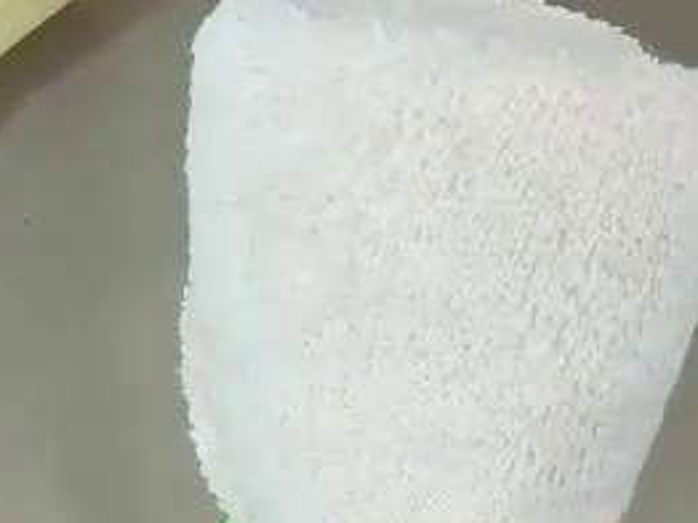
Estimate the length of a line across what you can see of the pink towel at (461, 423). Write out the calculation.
Real size ~ 5.6 cm
Edge pixels: (182, 386), (649, 449)
Size in pixels = sqrt((649 - 182)**2 + (449 - 386)**2) = 471 px
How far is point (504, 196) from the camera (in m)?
0.09
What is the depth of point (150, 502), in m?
0.28
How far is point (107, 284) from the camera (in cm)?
26.6
